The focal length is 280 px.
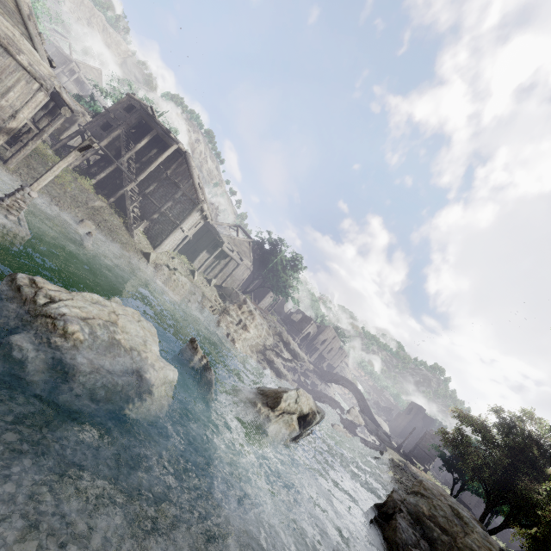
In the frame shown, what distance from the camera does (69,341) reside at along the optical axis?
8094mm

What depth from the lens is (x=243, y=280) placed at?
4362 cm

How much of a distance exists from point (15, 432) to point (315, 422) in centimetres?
1555

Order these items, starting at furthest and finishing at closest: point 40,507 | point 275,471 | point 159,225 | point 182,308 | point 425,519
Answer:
point 159,225
point 182,308
point 425,519
point 275,471
point 40,507

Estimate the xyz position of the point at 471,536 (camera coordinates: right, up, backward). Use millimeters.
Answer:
(9475, -12641, -13328)

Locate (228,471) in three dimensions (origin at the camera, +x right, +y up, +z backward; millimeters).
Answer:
(-1876, -7831, -11016)

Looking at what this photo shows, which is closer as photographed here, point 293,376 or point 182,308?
point 182,308

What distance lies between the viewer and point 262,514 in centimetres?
1002

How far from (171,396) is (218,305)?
72.7ft

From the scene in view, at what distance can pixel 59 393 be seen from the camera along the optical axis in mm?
7621

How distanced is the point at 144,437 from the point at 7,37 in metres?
16.2

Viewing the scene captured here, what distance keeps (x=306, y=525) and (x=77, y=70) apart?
73706mm

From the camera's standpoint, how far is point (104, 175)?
2523 centimetres

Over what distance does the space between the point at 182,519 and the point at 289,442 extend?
43.1 feet

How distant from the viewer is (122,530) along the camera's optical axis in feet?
19.2

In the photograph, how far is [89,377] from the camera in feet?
27.1

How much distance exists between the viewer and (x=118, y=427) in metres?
8.42

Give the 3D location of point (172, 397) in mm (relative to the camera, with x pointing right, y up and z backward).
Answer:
(-4222, -4999, -11305)

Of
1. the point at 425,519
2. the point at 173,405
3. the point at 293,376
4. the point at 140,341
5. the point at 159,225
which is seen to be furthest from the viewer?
the point at 293,376

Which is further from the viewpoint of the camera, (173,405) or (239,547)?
(173,405)

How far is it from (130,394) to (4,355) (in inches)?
144

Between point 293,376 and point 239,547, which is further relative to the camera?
point 293,376

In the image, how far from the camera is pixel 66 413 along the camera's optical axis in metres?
7.45
